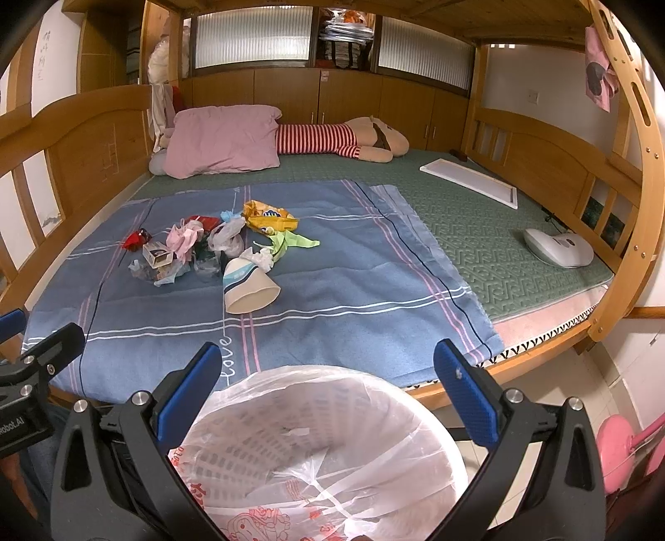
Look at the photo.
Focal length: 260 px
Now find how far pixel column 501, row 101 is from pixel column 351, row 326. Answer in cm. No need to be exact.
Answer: approximately 175 cm
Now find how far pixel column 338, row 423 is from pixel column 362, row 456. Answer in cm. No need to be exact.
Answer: approximately 6 cm
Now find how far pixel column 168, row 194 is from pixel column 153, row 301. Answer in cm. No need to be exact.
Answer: approximately 54 cm
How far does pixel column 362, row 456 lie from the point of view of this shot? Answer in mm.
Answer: approximately 278 mm
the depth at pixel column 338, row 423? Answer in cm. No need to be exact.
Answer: approximately 29 cm
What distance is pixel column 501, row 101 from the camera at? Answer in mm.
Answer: approximately 1105 mm
